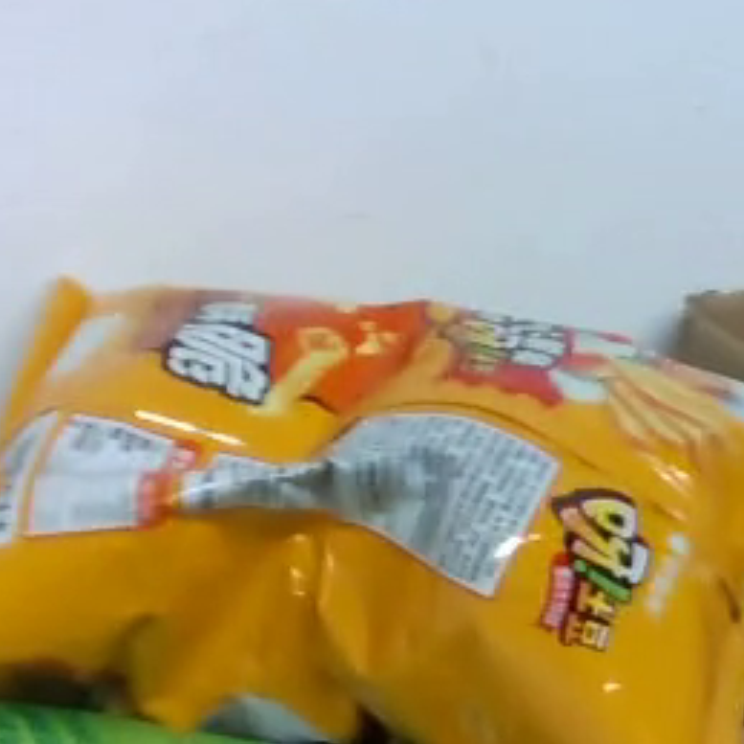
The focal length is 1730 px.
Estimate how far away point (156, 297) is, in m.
0.535
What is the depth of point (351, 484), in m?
0.430
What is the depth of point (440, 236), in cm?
61.4
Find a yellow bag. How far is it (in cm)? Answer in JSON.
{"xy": [481, 527], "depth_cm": 42.0}
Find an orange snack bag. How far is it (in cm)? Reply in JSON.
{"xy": [61, 564], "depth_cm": 42.9}
